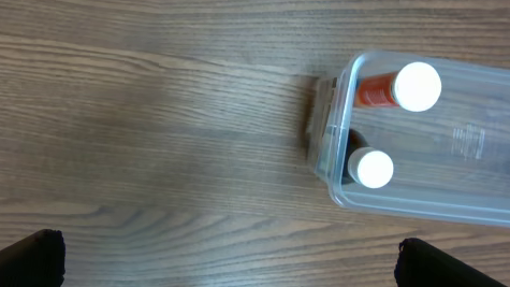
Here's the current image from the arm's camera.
From the look of it, the container seen at (481, 173) is 0.41 metres from the camera.
I need to move sideways to line up with the container seen at (481, 173), and the move is 0.30 metres to the right.
